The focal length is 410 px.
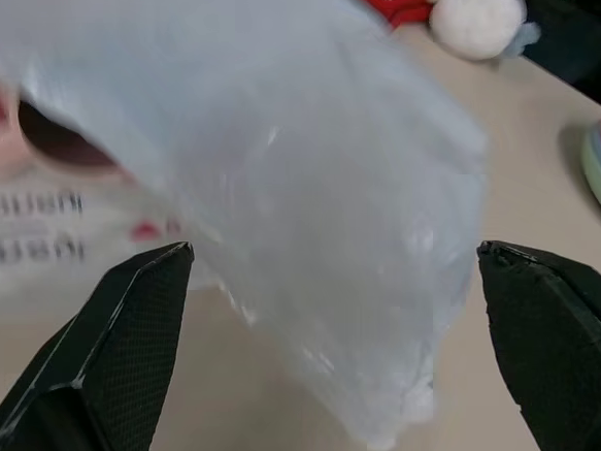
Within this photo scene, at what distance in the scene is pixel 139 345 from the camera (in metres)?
0.071

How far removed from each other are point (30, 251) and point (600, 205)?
0.397 m

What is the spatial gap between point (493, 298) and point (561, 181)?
1.001 feet

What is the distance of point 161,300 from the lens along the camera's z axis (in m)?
0.082

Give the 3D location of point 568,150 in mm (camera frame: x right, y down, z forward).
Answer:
(253, -71, 382)

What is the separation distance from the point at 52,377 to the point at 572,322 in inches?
3.18

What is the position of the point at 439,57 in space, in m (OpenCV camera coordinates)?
(0.149, -0.180, 0.434)

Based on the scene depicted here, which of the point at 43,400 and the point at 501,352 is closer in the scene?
the point at 43,400

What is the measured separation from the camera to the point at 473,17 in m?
0.408

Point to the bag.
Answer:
[311, 234]

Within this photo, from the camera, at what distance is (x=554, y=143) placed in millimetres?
383

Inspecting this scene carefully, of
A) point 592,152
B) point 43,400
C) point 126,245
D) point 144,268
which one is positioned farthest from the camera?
point 592,152

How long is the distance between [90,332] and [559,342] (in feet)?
0.255

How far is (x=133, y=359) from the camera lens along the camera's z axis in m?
0.068

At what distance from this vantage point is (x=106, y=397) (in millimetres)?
61

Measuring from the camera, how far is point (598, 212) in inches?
12.88

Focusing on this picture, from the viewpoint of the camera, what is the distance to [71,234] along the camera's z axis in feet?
0.526

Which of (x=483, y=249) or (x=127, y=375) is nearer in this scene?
(x=127, y=375)
